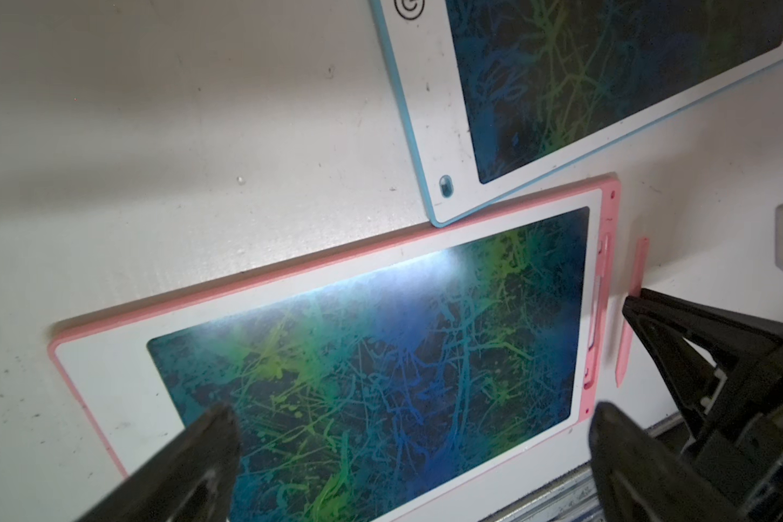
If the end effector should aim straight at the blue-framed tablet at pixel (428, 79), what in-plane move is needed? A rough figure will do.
Move 6mm to the right and 67mm up.
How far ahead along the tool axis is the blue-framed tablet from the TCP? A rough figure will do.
Close to 107mm.
